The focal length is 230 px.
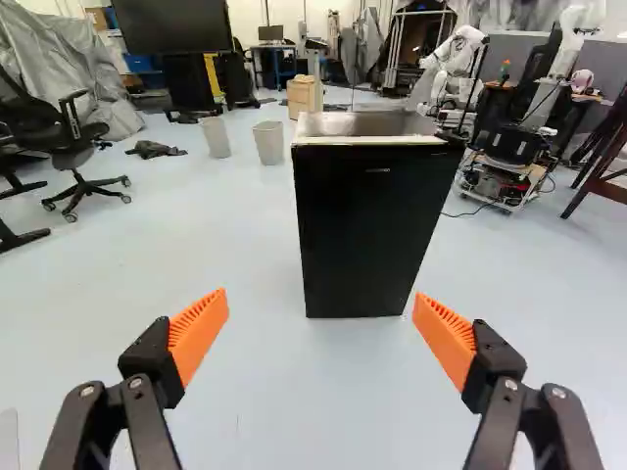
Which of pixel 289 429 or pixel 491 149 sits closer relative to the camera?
pixel 289 429

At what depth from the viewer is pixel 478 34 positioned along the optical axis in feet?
6.27

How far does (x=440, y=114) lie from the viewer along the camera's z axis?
2328mm

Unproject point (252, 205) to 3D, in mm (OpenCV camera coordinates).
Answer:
(-572, -314, 1885)

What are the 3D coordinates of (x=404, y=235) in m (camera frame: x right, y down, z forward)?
(0.276, -0.029, 0.800)

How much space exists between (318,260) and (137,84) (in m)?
6.55

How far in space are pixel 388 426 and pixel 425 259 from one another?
91.6cm

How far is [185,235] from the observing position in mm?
1584

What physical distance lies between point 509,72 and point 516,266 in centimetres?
263.3

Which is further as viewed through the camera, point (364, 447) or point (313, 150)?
point (364, 447)

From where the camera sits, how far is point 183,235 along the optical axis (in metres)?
1.58

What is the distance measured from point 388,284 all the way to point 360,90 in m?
6.68

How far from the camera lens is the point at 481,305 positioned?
117.5 centimetres

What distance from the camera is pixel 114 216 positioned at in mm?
1768

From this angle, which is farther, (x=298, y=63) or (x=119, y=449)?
(x=298, y=63)

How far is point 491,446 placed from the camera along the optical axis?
0.260 feet

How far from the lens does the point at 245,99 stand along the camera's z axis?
4701 mm

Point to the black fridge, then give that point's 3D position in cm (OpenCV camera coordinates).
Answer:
(367, 124), at (15.0, -40.2, 78.7)
